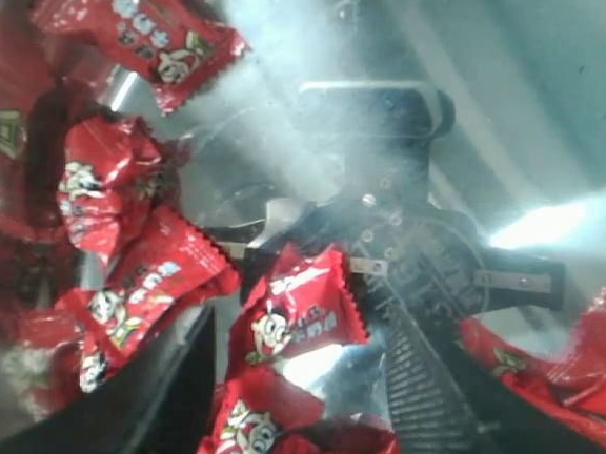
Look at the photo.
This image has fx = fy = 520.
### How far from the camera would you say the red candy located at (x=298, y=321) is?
roughly 130 mm

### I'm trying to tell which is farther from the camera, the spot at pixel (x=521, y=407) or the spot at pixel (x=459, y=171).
the spot at pixel (x=459, y=171)

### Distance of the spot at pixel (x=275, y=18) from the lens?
roughly 130 mm

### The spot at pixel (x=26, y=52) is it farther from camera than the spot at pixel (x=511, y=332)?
no

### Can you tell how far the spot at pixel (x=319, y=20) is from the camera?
roughly 129 mm

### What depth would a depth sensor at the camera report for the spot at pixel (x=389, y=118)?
roughly 132 mm

